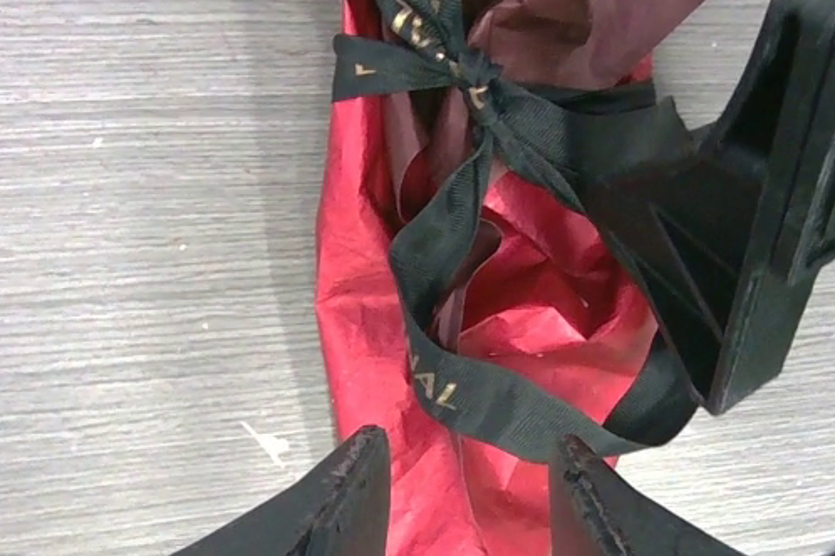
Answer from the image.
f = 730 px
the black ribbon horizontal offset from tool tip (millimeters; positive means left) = -29
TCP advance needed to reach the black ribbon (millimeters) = 104
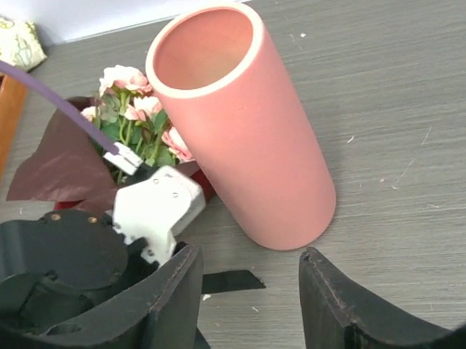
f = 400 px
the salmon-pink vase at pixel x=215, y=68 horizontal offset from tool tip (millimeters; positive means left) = +29
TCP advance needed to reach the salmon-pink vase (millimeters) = 214
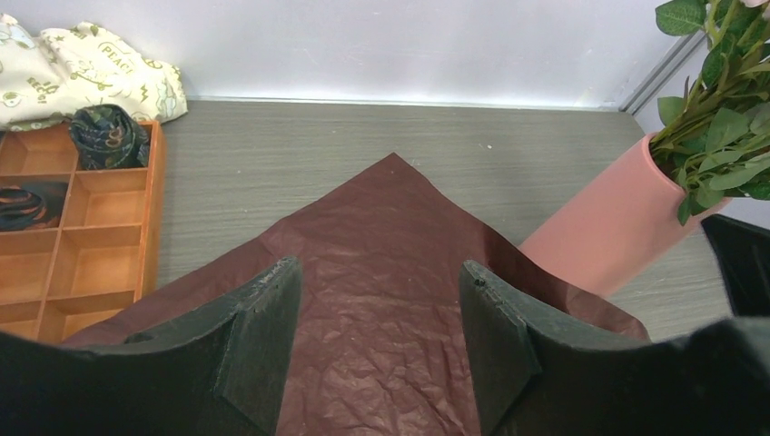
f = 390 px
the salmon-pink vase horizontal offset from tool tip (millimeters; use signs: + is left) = -224
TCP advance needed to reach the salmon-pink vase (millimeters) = 154
